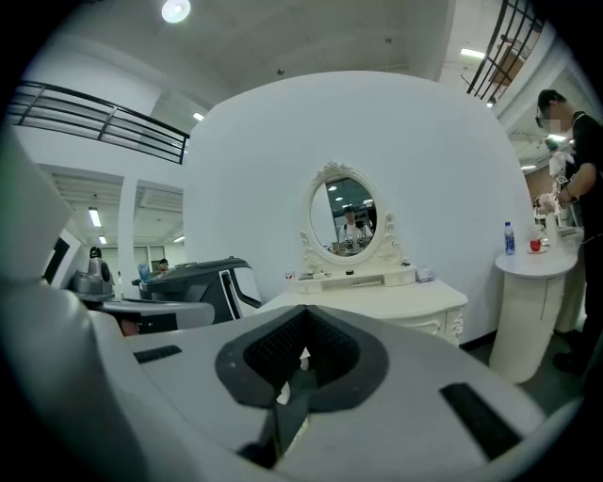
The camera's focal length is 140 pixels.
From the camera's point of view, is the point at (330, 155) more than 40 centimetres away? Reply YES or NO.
YES

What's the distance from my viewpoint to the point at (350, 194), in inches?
It's 36.9 inches away.

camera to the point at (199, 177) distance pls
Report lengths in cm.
Looks like 147.1 centimetres.

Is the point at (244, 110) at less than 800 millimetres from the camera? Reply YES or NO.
NO

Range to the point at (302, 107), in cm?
I'd say 97.6 centimetres.

